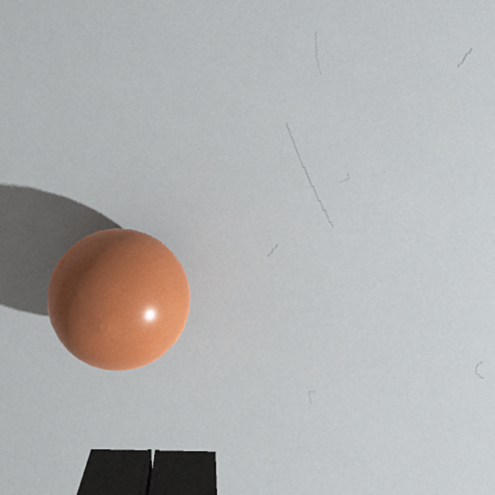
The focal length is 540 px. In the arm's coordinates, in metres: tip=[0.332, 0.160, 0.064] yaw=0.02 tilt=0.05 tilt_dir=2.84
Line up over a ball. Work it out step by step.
Ball: at (118, 299)
Going straight down, the gripper lands at: (187, 311)
Error right in the picture ≈ -0.023 m
Error up in the picture ≈ 0.012 m
Picture right, in the arm's axes = (cos(yaw), sin(yaw)) = (cos(0.02), sin(0.02)) = (1.000, 0.020)
Picture up, in the arm's axes = (-sin(yaw), cos(yaw)) = (-0.020, 1.000)
Move = error right × picture right + error up × picture up = -0.023 × (1.000, 0.020) + 0.012 × (-0.020, 1.000) = (-0.023, 0.012) m
New position = tip + move = (0.332, 0.160) + (-0.023, 0.012) = (0.309, 0.172) m
Length of the move = √((-0.023)² + 0.012²) = 0.026 m
Already lined up (within 0.02 m)? 0.026 ≥ 0.02, so no
